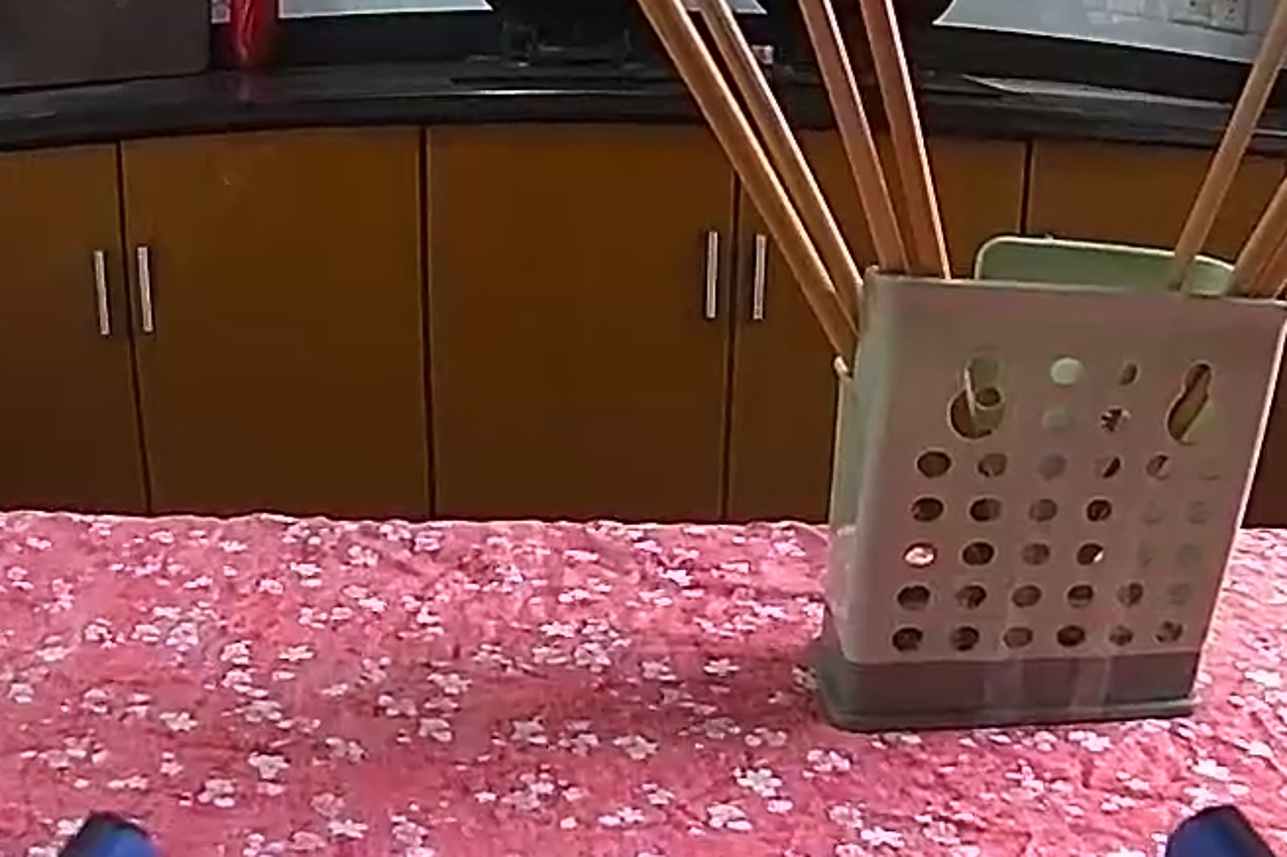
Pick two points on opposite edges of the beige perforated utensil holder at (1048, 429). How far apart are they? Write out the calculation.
Physical size: about 15.7 cm
Edge pixels: (1031, 721), (1077, 241)
Size in pixels = sqrt((1077 - 1031)^2 + (721 - 241)^2) = 482 px
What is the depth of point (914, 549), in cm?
35.5
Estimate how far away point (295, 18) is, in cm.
181.9
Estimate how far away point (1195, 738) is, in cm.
36.8
